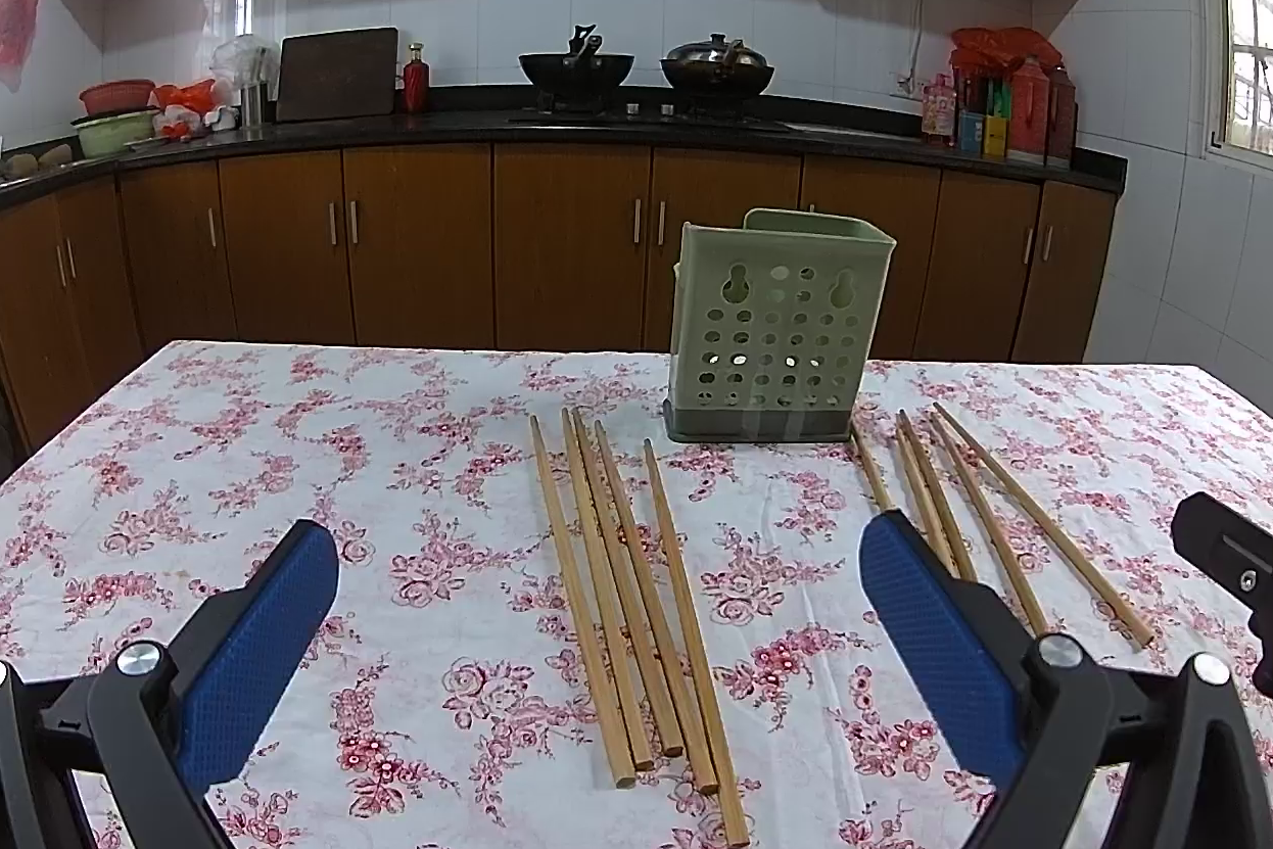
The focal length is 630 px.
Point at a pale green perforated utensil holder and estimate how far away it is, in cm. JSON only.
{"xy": [779, 328], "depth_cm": 37.4}
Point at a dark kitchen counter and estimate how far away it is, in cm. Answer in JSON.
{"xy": [450, 132], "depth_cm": 139.9}
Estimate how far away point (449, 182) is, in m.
1.441
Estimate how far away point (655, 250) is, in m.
1.524
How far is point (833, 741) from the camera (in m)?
0.194
